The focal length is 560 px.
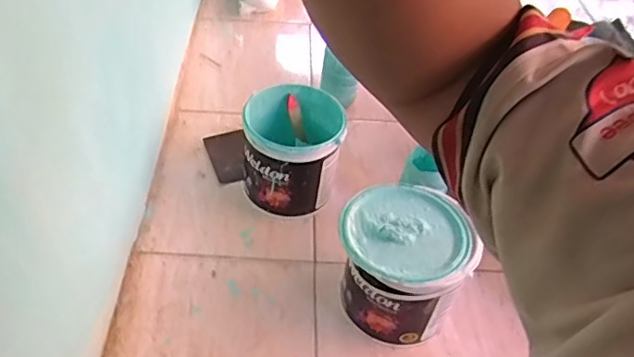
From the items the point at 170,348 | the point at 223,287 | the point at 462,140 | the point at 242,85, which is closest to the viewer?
the point at 462,140

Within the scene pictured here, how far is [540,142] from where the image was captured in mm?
234

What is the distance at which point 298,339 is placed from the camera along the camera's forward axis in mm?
835

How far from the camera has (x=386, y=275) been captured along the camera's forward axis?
714 millimetres

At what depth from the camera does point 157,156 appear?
106.4 cm

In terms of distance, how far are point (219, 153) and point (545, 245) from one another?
0.868 meters

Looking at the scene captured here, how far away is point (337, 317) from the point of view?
85.5 cm

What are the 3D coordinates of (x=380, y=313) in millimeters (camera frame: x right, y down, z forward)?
(87, 190, 791)

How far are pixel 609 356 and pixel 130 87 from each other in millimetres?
741

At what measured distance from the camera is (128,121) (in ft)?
2.706

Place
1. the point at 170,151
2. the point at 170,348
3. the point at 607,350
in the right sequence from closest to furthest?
the point at 607,350 → the point at 170,348 → the point at 170,151

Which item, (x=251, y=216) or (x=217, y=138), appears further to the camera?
(x=217, y=138)

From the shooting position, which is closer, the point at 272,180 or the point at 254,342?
the point at 254,342

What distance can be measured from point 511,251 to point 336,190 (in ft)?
2.498

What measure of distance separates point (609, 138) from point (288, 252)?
73.8 centimetres

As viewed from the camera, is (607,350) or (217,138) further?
(217,138)

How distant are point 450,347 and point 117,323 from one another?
505 millimetres

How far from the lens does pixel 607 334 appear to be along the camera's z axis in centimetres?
22.0

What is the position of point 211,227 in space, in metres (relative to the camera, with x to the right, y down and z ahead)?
(-0.186, 0.085, 0.961)

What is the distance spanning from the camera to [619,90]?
237mm

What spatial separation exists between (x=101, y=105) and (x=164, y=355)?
373 mm

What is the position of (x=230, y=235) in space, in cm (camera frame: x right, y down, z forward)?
(-14.9, 9.8, 94.8)

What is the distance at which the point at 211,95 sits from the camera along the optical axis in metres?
1.249
